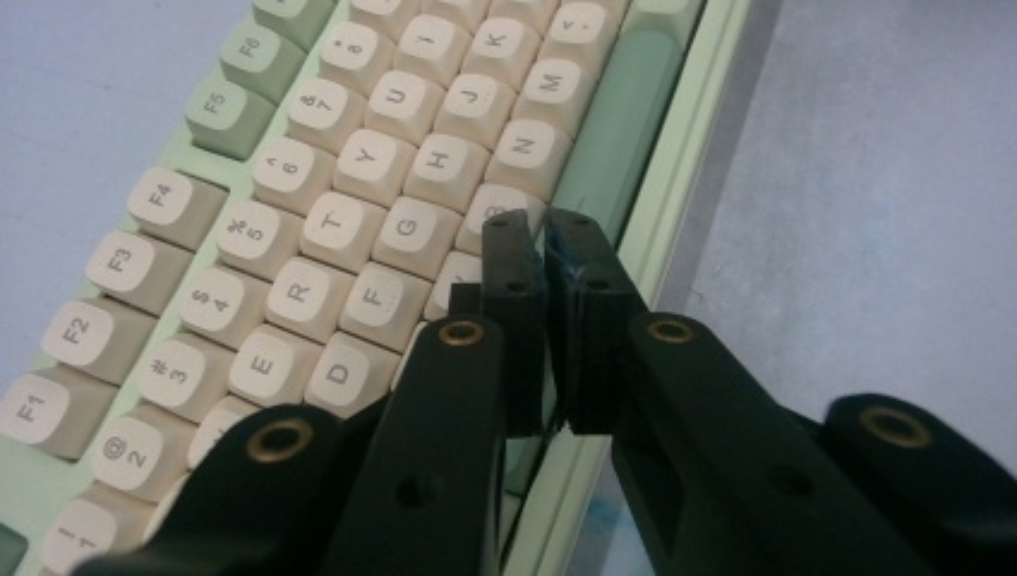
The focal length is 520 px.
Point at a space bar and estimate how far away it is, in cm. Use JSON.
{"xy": [598, 186], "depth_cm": 12.0}
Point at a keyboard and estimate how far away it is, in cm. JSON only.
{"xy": [394, 118], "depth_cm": 13.4}
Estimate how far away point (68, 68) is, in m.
0.215
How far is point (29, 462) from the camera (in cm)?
12.5
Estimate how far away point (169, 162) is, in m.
0.146
